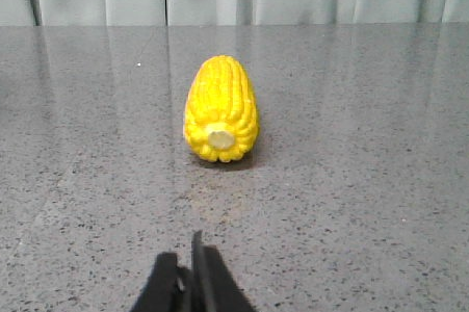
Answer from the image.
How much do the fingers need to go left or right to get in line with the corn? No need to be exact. Right by 2 cm
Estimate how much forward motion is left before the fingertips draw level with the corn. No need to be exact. 22 cm
